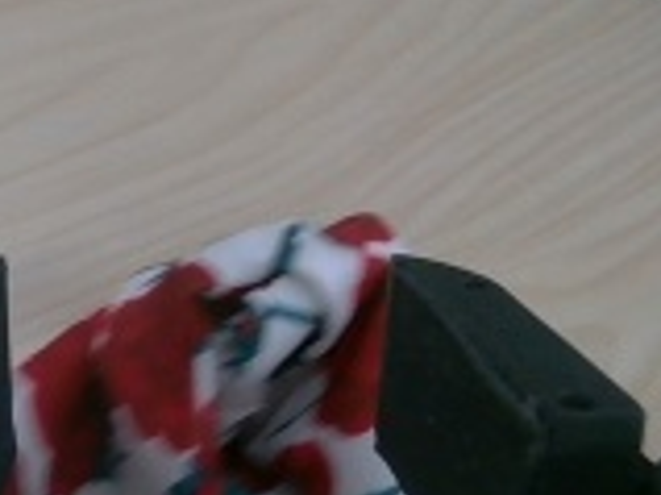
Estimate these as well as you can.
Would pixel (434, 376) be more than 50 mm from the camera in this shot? yes
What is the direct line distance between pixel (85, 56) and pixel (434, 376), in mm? approximately 181 mm
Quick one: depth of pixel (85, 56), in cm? approximately 24 cm
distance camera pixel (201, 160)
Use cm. approximately 24 cm
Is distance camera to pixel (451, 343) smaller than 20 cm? yes
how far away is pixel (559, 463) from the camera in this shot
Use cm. approximately 8 cm
